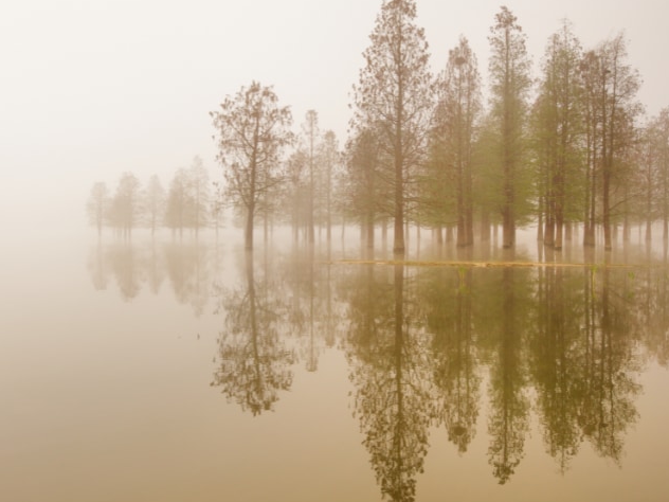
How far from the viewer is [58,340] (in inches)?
338

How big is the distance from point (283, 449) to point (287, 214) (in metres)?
68.9

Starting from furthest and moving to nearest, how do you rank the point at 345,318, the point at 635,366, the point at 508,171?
the point at 508,171 → the point at 345,318 → the point at 635,366

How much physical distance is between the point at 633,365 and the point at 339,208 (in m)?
38.2

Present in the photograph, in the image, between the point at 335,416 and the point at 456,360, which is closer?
the point at 335,416

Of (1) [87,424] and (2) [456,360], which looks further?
(2) [456,360]

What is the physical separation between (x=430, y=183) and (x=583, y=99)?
11868mm

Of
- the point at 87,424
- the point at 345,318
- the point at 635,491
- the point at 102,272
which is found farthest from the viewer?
the point at 102,272

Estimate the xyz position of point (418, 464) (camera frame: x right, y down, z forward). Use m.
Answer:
(0.74, 1.91, 4.25)

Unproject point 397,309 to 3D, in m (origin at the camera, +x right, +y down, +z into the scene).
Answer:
(1.53, 1.45, 11.62)

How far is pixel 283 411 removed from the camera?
17.9 ft

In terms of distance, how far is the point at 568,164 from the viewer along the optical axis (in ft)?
107

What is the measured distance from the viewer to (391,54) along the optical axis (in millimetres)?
29344

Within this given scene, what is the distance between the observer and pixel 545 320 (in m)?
10.2

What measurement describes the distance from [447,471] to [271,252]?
36.4 m

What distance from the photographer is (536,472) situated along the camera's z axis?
13.6ft

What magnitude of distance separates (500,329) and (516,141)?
87.2ft

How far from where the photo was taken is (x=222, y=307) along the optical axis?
40.8 feet

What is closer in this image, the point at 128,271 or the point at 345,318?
the point at 345,318

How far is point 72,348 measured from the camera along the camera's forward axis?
26.3 ft

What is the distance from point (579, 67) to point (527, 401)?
113 feet

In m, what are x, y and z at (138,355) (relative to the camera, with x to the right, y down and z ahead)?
(-3.33, 1.76, 7.67)

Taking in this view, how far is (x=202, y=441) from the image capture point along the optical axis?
4594 mm
